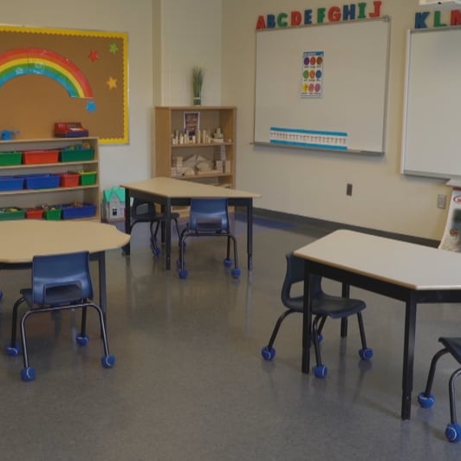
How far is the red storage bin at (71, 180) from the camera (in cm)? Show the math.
Endpoints: (60, 180), (79, 180)
Actual size ≈ 21.9 cm
Size in pixels = 79 - 60 = 19 px
Focal length ≈ 720 px
Distance from the camera = focal length × actual size / size in pixels = 720 × 21.9 / 19 = 829.9 cm
